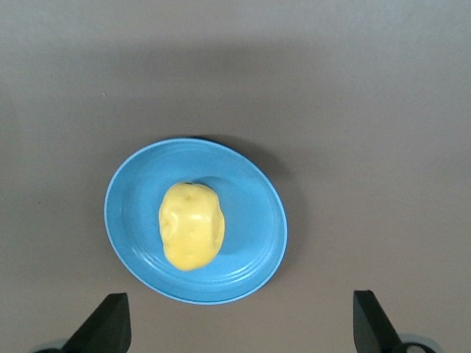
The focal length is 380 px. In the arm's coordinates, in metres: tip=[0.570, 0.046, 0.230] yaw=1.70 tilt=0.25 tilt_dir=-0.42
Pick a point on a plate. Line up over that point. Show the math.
Plate: pixel (250, 257)
Spot straight below the gripper: (285, 142)
Offset right in the image: about -0.038 m
Offset up in the image: about -0.133 m
Image right, in the arm's axes = (cos(yaw), sin(yaw)) = (cos(1.70), sin(1.70)) = (-0.129, 0.992)
Image up, in the arm's axes = (-sin(yaw), cos(yaw)) = (-0.992, -0.129)
Move = offset right * image right + offset up * image up = -0.038 * (-0.129, 0.992) + (-0.133) * (-0.992, -0.129) = (0.137, -0.021) m
Goal = tip + move = (0.570, 0.046) + (0.137, -0.021) = (0.707, 0.025) m
Length of the move = sqrt(0.137^2 + (-0.021)^2) = 0.139 m
Lined up already (within 0.02 m)? 0.139 >= 0.02, so no
